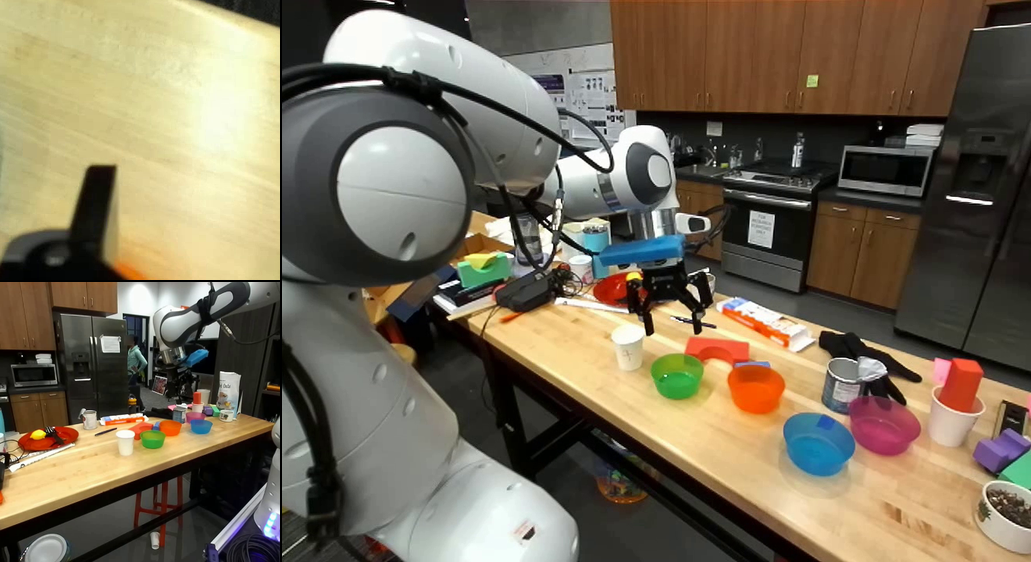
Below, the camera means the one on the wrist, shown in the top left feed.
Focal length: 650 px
Depth reading at the surface at <251, 100>?
About 15.0 inches
Work out how far the surface at <216, 251> is from the camera's viewpoint.
About 15.8 inches
Let me know the depth of the surface at <144, 108>.
About 15.8 inches
Based on this photo, what's the distance between the surface at <251, 100> and the surface at <56, 80>?
About 4.9 inches
How far does the surface at <144, 108> sit from the surface at <138, 248>?
About 3.5 inches
